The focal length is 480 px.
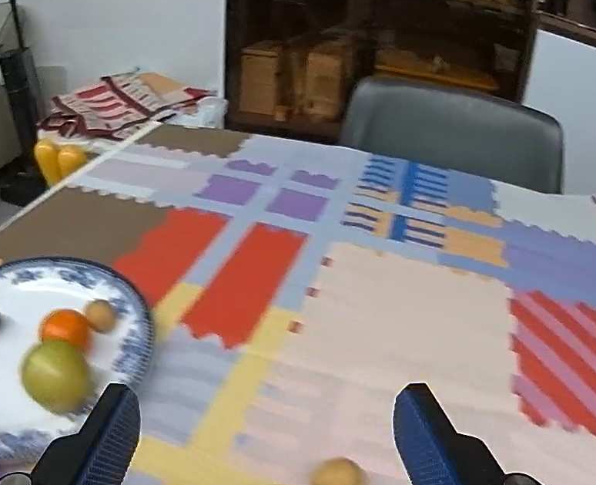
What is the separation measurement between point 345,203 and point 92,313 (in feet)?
1.072

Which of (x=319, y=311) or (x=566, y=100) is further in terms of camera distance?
(x=566, y=100)

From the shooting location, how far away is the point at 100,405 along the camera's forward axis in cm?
9.8

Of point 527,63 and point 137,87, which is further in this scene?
point 137,87

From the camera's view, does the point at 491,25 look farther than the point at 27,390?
Yes

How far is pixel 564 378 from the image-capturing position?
0.350 metres

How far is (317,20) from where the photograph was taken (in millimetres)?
1342

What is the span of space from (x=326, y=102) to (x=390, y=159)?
0.780 metres

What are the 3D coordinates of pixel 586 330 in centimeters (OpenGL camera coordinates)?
(28.8, -8.3, -40.4)

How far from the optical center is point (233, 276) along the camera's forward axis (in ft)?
1.418

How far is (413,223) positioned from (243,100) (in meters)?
1.047

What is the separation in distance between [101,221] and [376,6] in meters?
0.993

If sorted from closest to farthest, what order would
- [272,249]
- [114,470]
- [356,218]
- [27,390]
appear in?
[114,470], [27,390], [272,249], [356,218]

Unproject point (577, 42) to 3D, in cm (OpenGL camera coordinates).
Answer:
(67.7, 48.3, -93.0)

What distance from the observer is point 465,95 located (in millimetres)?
717

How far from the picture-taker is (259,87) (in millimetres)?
1419

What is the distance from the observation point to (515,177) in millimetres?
701

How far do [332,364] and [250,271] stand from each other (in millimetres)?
129

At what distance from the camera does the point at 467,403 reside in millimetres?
326

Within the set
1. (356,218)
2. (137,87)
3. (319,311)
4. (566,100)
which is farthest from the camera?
(137,87)

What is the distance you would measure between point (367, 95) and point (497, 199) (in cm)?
26.5

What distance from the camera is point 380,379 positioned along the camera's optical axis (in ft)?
1.124

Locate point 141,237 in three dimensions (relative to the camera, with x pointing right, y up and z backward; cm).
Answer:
(-16.2, 0.6, -47.5)
